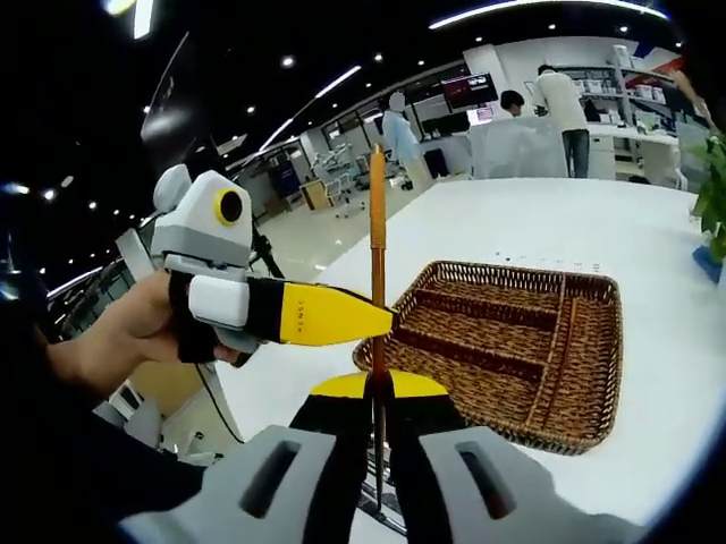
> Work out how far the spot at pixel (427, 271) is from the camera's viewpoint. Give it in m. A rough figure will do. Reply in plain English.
The spot at pixel (427, 271) lies at roughly 0.44 m from the camera.
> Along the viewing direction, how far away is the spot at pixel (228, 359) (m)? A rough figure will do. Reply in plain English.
The estimated depth of the spot at pixel (228, 359) from the camera is 0.14 m.
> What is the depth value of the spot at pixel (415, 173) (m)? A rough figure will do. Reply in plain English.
The depth of the spot at pixel (415, 173) is 2.69 m.
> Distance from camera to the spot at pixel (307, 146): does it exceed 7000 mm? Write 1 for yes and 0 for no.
0
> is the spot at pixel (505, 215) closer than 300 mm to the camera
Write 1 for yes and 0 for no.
0
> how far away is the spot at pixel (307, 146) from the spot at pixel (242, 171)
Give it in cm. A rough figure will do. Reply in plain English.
The real-world distance between the spot at pixel (242, 171) and the spot at pixel (307, 146) is approximately 182 cm.
